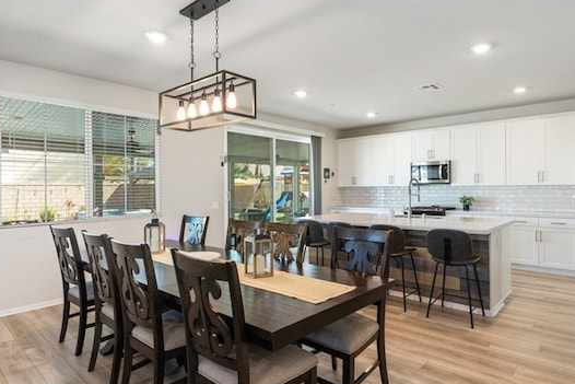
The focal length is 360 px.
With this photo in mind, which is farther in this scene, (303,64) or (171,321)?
(303,64)

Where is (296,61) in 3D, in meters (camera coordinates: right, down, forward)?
(0.10, -1.38, 3.78)

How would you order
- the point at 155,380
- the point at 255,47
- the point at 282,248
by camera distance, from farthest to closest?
1. the point at 255,47
2. the point at 282,248
3. the point at 155,380

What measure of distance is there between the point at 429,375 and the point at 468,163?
15.1ft

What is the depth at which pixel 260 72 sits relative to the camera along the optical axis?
414 cm

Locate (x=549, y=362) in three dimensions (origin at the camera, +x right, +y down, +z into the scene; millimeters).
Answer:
(1937, 1260, 2567)

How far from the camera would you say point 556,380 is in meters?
2.34

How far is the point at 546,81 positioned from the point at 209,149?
4.63 metres

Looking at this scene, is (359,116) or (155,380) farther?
(359,116)

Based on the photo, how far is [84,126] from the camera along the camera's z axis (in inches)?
172

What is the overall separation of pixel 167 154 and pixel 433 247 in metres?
3.57

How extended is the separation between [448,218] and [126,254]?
12.5 ft

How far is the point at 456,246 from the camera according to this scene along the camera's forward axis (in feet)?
10.9

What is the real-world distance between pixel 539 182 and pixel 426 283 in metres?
2.95

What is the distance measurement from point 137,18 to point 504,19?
114 inches

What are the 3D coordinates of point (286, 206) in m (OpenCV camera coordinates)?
(0.00, 0.27, 6.85)

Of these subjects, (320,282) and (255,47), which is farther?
(255,47)

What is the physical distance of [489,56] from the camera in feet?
11.7

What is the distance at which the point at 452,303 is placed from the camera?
3.78m

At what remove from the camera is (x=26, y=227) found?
398 cm

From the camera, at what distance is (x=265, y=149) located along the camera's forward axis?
21.0 feet

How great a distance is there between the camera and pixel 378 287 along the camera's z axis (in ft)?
6.72

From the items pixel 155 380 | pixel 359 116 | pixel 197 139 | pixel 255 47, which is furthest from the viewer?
pixel 359 116
